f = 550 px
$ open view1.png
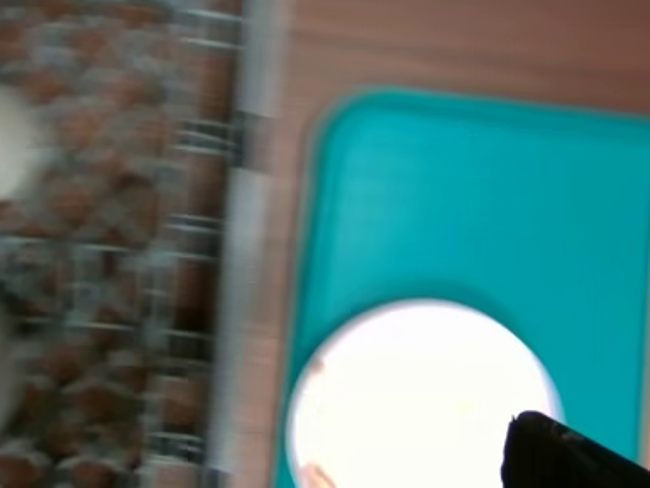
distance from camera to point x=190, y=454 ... 37.2 centimetres
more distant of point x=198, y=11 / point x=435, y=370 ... point x=435, y=370
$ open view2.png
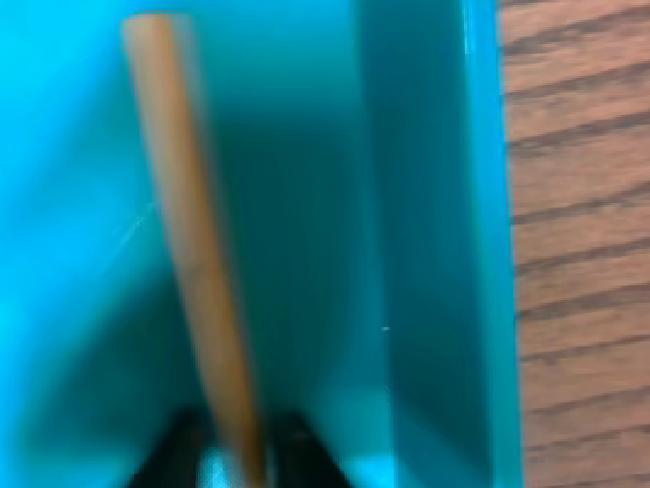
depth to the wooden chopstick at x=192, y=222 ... 9.1 centimetres
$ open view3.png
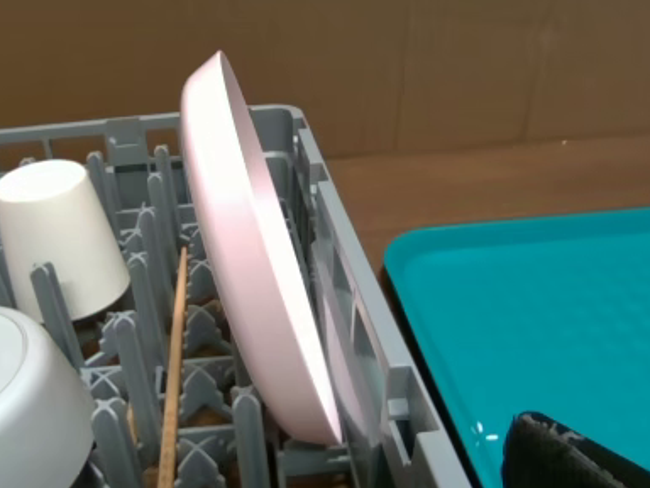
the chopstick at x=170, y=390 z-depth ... 28.4 centimetres
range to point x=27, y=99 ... 52.4 centimetres
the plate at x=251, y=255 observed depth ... 17.4 centimetres
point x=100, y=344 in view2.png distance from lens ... 9.4 centimetres
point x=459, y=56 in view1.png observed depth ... 40.7 centimetres
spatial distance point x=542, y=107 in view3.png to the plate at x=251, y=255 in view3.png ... 54.9 centimetres
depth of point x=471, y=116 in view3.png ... 62.4 centimetres
